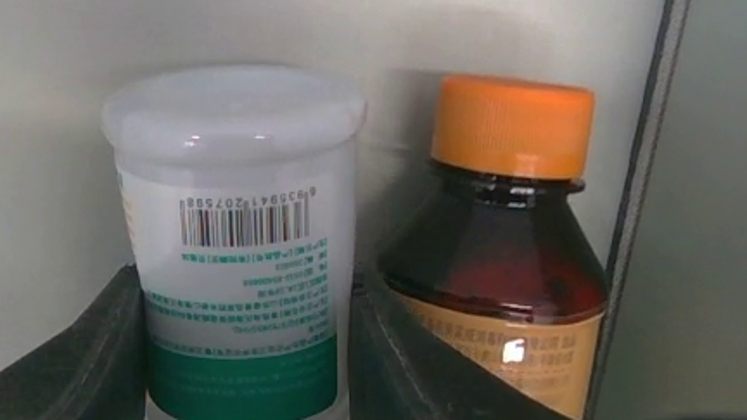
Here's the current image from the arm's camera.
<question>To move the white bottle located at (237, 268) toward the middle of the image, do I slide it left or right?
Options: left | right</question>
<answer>right</answer>
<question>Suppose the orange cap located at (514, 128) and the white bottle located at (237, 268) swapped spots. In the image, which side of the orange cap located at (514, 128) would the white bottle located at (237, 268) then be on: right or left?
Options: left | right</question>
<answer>right</answer>
